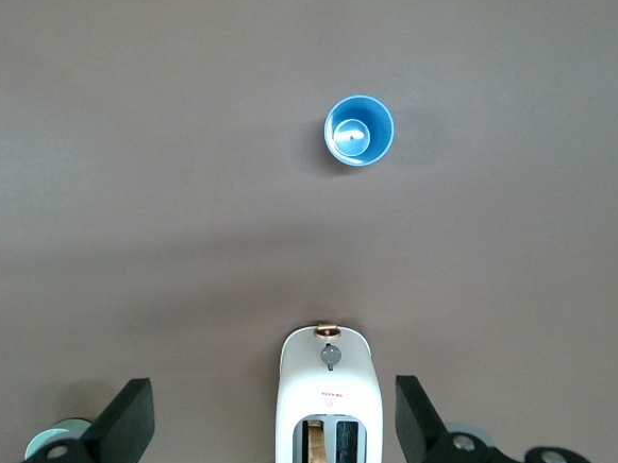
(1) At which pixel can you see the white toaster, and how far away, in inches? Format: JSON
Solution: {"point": [330, 403], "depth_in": 19.0}
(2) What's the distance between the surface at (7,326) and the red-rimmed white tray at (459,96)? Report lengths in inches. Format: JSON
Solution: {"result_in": null}
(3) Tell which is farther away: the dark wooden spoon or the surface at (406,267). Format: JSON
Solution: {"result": null}
